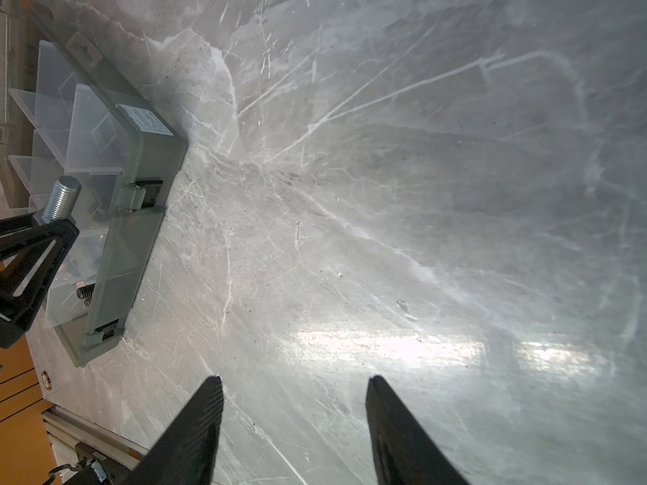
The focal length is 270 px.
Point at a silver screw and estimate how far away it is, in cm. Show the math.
Pixel: (66, 187)
Edge pixels: (53, 221), (71, 176)
Size in the image = √((71 - 53)² + (221 - 176)²) = 48 px
Actual size ≈ 3.5 cm
Distance from the camera = focal length · actual size / size in the image = 270 · 3.5 / 48 = 19.7 cm
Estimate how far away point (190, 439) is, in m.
0.069
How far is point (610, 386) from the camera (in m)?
0.120
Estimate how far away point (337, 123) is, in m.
0.164
